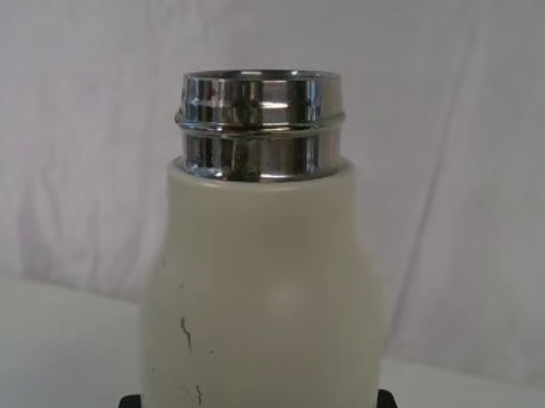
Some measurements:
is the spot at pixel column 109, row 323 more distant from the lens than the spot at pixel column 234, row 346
yes
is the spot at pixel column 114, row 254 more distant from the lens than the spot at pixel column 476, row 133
yes
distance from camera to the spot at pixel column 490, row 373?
roughly 498 millimetres
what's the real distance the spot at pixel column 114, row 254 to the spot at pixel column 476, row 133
roughly 384 millimetres
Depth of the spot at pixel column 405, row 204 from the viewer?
roughly 481 millimetres
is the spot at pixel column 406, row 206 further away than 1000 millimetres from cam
no
